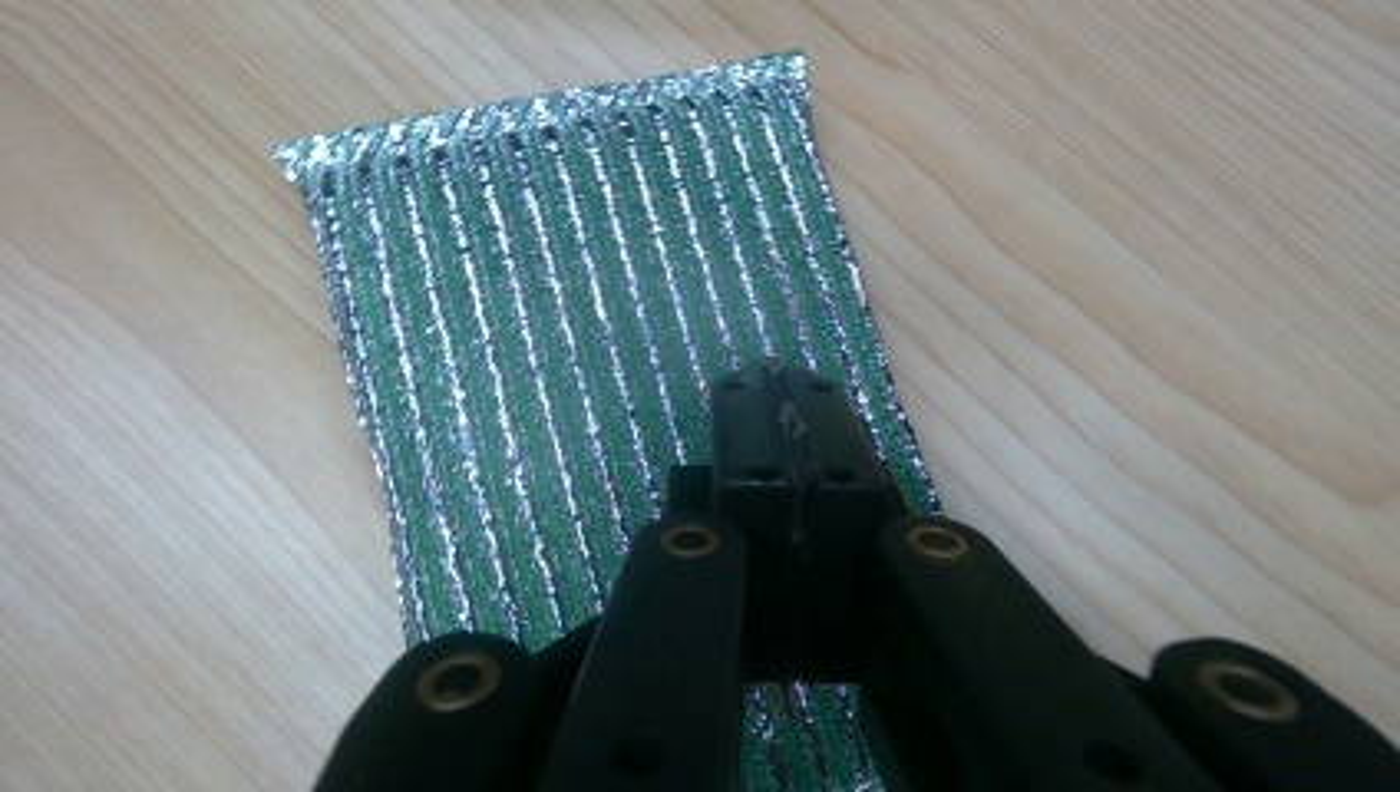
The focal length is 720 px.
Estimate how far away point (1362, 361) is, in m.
0.147
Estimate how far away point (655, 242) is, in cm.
13.6
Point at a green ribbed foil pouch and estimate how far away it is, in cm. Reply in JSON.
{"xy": [586, 245], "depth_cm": 13.4}
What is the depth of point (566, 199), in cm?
13.6
